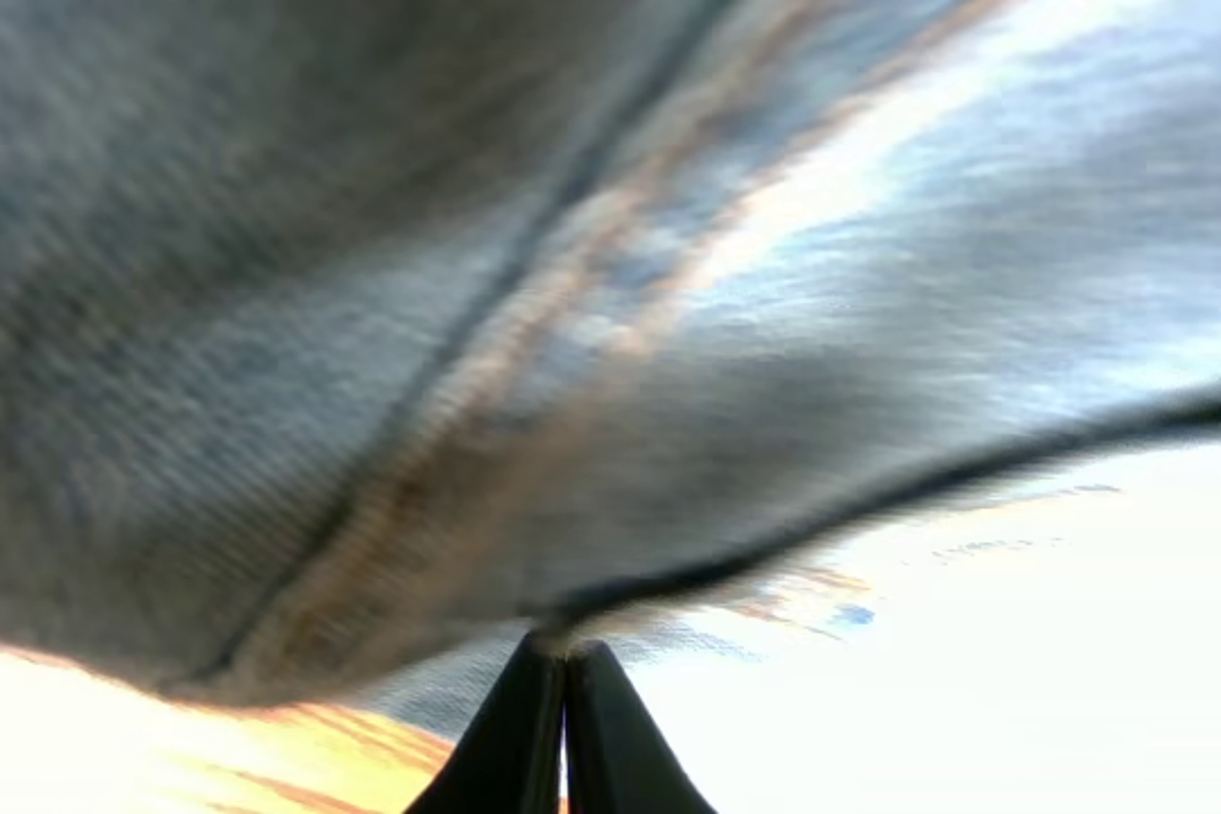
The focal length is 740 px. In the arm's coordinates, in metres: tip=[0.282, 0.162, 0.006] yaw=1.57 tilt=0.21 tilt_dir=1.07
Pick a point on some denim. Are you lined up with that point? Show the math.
Denim: at (410, 319)
Spot straight below the gripper: (541, 563)
Gap right in the image ≈ -0.015 m
Gap up in the image ≈ 0.041 m
Image right, in the arm's axes = (cos(yaw), sin(yaw)) = (cos(1.57), sin(1.57)) = (0.001, 1.000)
Image up, in the arm's axes = (-sin(yaw), cos(yaw)) = (-1.000, 0.001)
Move = gap right · image right + gap up · image up = -0.015 · (0.001, 1.000) + 0.041 · (-1.000, 0.001) = (-0.041, -0.015) m
Target = tip + move = (0.282, 0.162) + (-0.041, -0.015) = (0.241, 0.147) m
Distance to move = √((-0.041)² + (-0.015)²) = 0.044 m
Lined up (within 0.02 m)? 0.044 ≥ 0.02, so no
